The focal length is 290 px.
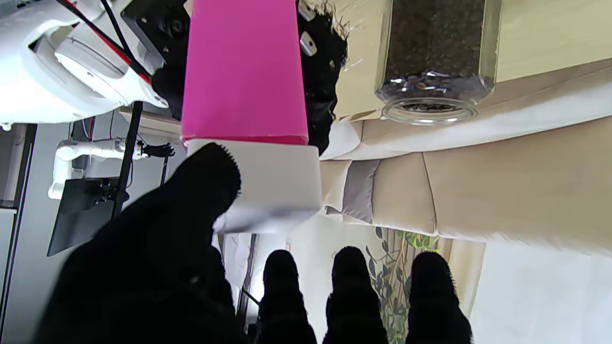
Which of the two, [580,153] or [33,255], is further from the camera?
[33,255]

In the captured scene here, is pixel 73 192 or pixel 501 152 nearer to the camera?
pixel 501 152

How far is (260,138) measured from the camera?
12.6cm

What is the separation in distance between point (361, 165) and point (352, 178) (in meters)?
0.058

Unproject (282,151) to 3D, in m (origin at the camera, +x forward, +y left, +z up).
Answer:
(0.125, 0.010, 0.009)

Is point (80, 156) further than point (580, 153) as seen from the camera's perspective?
Yes

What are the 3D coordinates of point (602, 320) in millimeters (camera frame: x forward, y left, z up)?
(396, -398, -200)

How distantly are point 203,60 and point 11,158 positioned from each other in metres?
2.918

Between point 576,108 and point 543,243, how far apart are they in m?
0.227

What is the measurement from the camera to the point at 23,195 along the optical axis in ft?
6.981

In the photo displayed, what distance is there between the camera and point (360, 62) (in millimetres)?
545

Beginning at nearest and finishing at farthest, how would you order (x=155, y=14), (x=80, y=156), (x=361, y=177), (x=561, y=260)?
1. (x=155, y=14)
2. (x=561, y=260)
3. (x=361, y=177)
4. (x=80, y=156)

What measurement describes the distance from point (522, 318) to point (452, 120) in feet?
1.277

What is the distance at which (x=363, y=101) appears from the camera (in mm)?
790

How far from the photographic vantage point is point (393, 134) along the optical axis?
0.860m

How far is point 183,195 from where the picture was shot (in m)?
0.071

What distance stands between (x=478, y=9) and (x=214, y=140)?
28.4 centimetres

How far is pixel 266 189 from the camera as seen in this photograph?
0.387ft

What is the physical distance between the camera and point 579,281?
43.1cm

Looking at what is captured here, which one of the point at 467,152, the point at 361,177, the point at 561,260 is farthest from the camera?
the point at 361,177

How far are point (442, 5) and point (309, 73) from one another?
20.7cm

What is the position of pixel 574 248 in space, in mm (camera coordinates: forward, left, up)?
(446, -404, -115)

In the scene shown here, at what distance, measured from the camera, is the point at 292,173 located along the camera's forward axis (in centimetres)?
12.3
